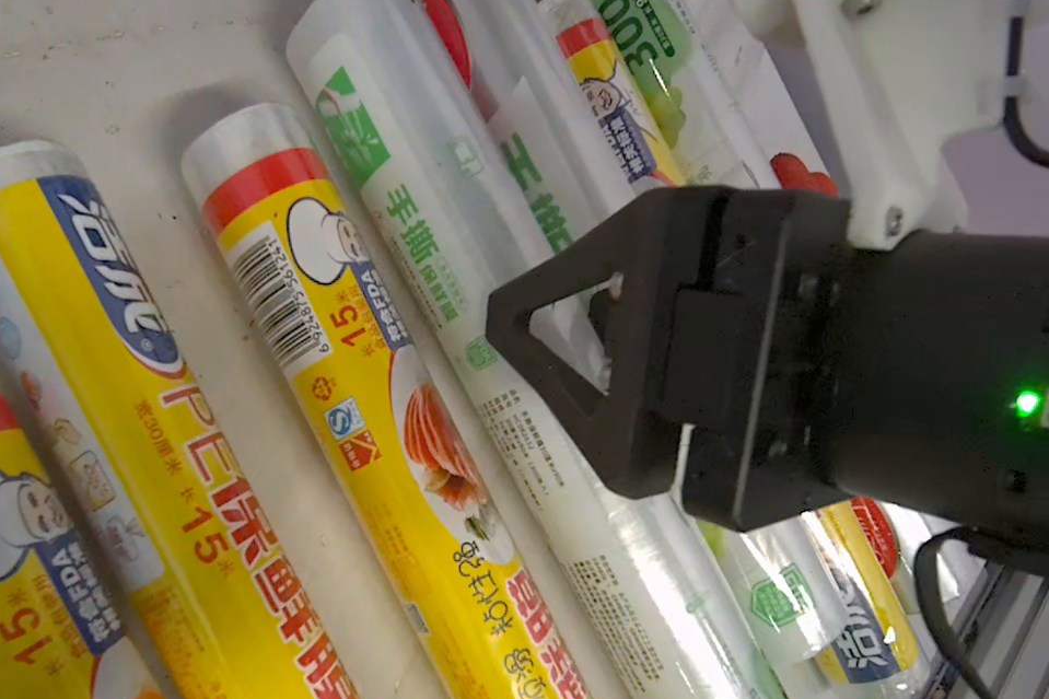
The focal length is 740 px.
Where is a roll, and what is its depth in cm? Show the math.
Location: (16, 212)
Endpoints: (172, 674), (309, 602)
Size in the image = sqrt((309 - 172)^2 + (674 - 602)^2) = 155 px
Real size ≈ 3.7 cm
Distance from the camera = focal length * real size / size in the image = 740 * 3.7 / 155 = 17.7 cm
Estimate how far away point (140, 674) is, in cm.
17.7
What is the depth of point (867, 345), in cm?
16.1
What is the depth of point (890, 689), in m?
0.316
